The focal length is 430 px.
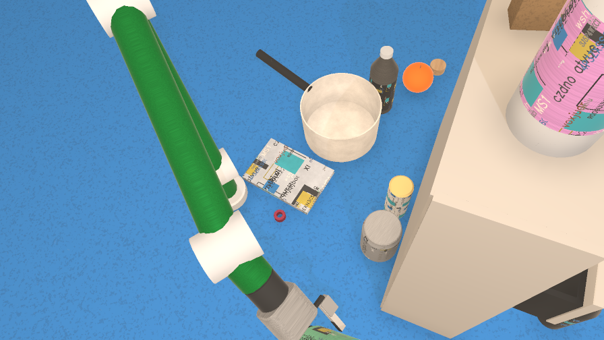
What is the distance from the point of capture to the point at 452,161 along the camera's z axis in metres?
0.424

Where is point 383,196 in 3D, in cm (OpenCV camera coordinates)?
(20.1, 6.5, 105.7)

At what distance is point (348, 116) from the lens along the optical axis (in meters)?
1.170

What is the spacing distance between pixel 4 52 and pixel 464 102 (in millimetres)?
1508

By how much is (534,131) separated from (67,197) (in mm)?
1108

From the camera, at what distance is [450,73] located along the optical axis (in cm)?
121.3

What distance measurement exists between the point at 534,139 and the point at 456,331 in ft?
1.761

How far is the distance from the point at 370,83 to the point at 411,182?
293 millimetres

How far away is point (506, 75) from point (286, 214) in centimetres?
67.9

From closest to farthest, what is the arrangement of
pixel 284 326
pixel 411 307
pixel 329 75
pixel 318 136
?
pixel 284 326 < pixel 411 307 < pixel 318 136 < pixel 329 75

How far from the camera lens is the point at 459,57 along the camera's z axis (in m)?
1.237

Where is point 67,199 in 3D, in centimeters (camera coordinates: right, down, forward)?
(-61.4, 7.7, 112.6)

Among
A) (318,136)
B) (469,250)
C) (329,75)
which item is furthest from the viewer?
(329,75)

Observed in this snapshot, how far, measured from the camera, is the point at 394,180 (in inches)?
36.55

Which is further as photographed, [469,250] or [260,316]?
[260,316]

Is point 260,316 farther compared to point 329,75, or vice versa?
point 329,75

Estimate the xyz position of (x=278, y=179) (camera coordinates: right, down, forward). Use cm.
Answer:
(-6.0, 2.5, 108.8)

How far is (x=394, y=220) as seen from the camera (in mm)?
899

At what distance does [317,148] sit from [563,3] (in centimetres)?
69.2

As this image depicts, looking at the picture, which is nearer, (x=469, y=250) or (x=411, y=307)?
(x=469, y=250)

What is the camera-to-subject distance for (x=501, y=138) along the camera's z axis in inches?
16.99

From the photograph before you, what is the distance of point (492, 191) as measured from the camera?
40.6 centimetres

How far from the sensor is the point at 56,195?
1.134 m
